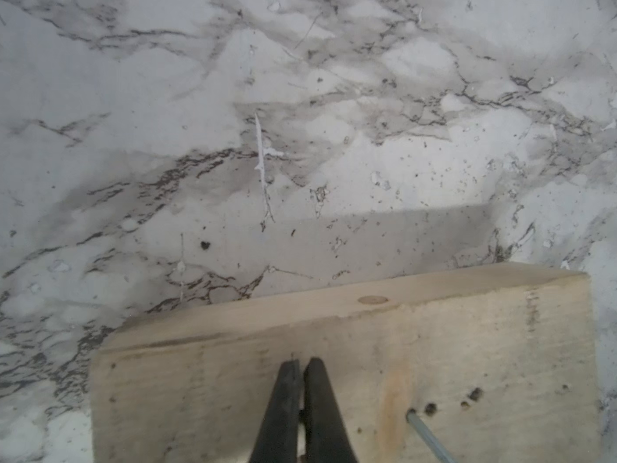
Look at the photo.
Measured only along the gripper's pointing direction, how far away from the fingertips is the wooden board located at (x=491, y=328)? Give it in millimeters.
Roughly 11 millimeters ahead of the tips.

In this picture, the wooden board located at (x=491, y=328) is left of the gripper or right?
Right, as far as I can tell.

